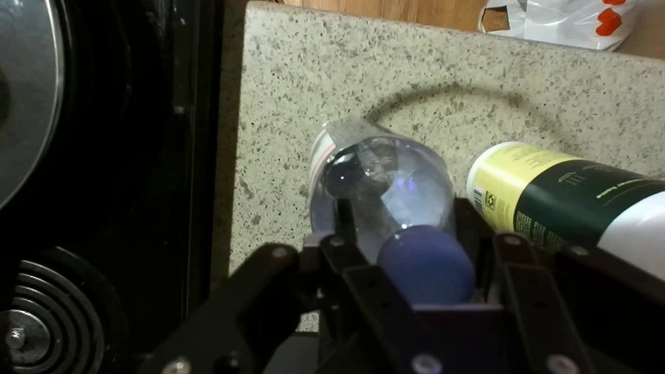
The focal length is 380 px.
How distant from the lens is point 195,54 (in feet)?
0.953

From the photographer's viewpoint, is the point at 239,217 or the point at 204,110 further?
the point at 239,217

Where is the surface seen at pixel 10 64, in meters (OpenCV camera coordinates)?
(-0.230, -0.087, 0.271)

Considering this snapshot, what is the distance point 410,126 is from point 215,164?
0.187m

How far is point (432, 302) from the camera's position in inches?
5.13

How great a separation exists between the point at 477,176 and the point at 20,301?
40.7 centimetres

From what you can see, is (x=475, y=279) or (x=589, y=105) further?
(x=589, y=105)

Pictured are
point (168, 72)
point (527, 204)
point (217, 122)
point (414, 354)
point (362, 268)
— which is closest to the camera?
point (414, 354)

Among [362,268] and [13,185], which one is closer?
[362,268]

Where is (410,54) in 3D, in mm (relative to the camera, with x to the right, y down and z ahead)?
(69, -121, 347)

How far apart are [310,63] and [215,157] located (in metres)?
0.124

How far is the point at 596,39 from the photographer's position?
95.1 cm

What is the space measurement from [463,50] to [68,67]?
304 mm

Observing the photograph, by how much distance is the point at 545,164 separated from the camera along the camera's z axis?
0.276m

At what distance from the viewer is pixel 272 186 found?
0.366 m

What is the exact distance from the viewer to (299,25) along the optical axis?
337 mm

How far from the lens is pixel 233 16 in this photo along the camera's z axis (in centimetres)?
33.5

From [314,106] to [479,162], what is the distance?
0.535ft

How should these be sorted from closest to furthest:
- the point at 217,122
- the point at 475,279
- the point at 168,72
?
the point at 475,279 → the point at 168,72 → the point at 217,122

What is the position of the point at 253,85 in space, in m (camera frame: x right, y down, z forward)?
(-0.074, -0.093, 0.346)

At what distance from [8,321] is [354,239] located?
35.2 cm

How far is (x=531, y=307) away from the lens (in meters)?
0.088

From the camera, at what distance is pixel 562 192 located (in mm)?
239
